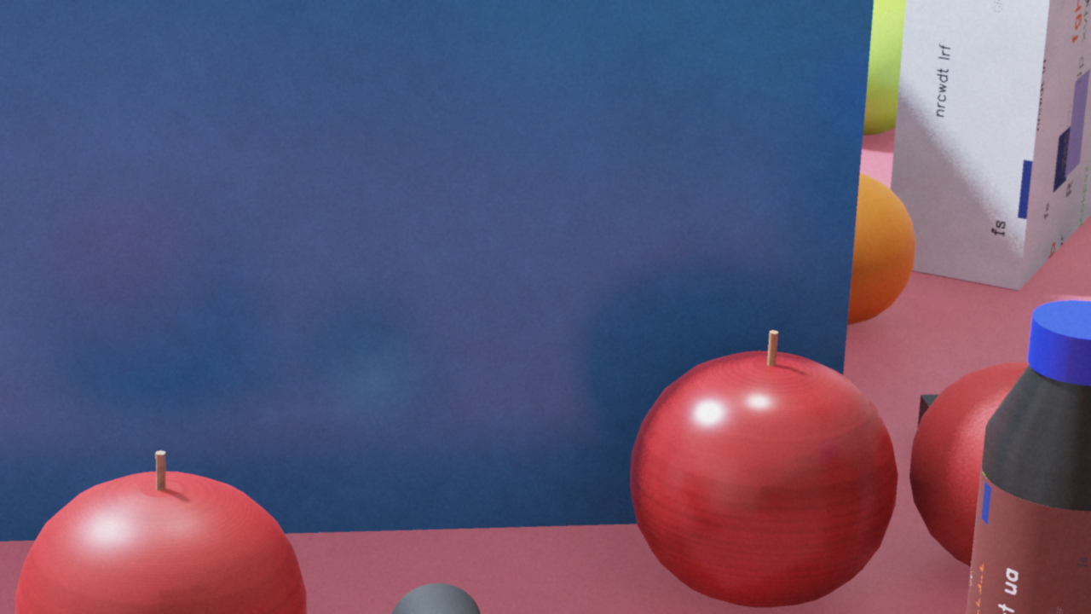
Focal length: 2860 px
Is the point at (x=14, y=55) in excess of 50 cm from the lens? yes
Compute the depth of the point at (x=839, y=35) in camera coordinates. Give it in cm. 85.0 cm
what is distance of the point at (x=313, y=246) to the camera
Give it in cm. 84.9 cm
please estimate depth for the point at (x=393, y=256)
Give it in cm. 85.4 cm
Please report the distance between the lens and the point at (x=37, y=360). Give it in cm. 84.9 cm
